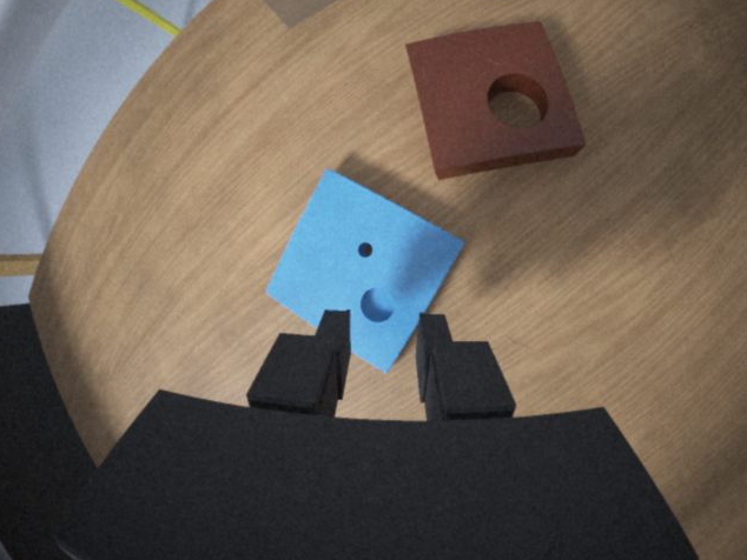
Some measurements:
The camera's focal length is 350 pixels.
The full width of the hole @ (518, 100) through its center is 3.1 cm.
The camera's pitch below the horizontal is 74°.
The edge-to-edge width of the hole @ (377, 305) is 1.8 cm.
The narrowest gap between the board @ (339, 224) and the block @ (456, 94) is 2.2 cm.
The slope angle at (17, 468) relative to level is 90°.
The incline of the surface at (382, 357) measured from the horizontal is 0°.
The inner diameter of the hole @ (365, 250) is 0.8 cm.
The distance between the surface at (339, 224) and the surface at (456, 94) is 8.9 cm.
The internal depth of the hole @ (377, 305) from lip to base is 0.6 cm.
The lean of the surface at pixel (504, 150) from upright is 89°.
